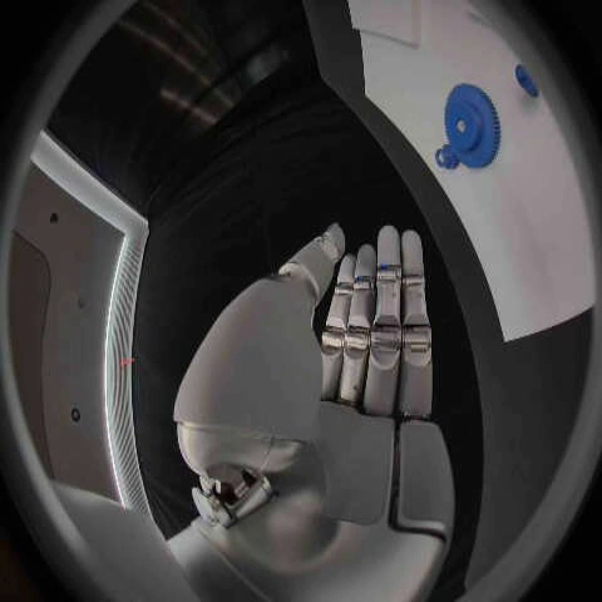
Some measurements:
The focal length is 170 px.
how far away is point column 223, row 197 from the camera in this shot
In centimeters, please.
87.1 centimeters.
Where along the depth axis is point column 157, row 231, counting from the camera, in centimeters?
108.4 centimeters.
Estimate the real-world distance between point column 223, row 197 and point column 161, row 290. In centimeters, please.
65.2 centimeters.
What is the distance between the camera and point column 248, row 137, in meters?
0.927 meters.
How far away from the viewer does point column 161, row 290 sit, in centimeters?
90.5 centimeters.
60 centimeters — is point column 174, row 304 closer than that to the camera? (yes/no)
No.
